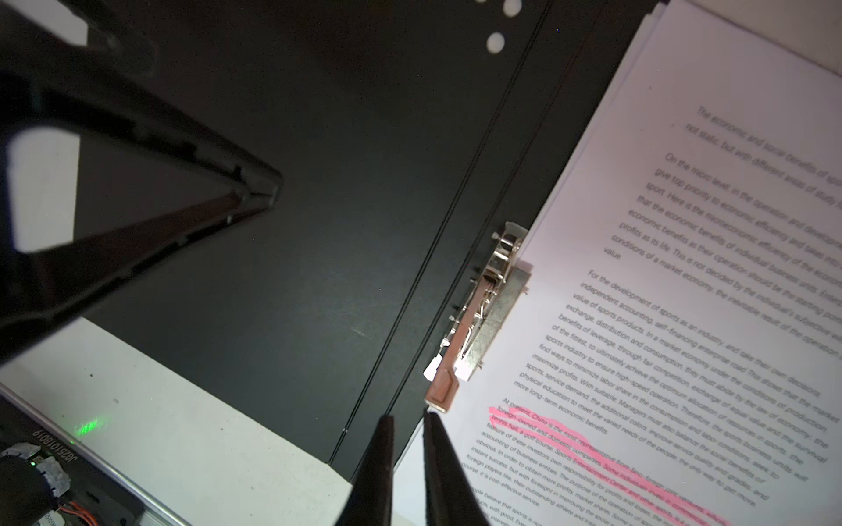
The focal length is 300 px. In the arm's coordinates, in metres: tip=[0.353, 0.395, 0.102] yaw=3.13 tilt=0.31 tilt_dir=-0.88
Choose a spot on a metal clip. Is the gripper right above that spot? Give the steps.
Metal clip: at (489, 314)
Spot straight below the gripper: (433, 318)
Offset right in the image ≈ 0.032 m
Offset up in the image ≈ 0.006 m
Image right, in the arm's axes = (cos(yaw), sin(yaw)) = (cos(3.13), sin(3.13)) = (-1.000, 0.012)
Image up, in the arm's axes = (-sin(yaw), cos(yaw)) = (-0.012, -1.000)
Move = offset right × image right + offset up × image up = 0.032 × (-1.000, 0.012) + 0.006 × (-0.012, -1.000) = (-0.032, -0.006) m
Goal = tip + move = (0.353, 0.395) + (-0.032, -0.006) = (0.321, 0.389) m
Distance to move = √((-0.032)² + (-0.006)²) = 0.033 m
Lined up (within 0.02 m)? 0.033 ≥ 0.02, so no
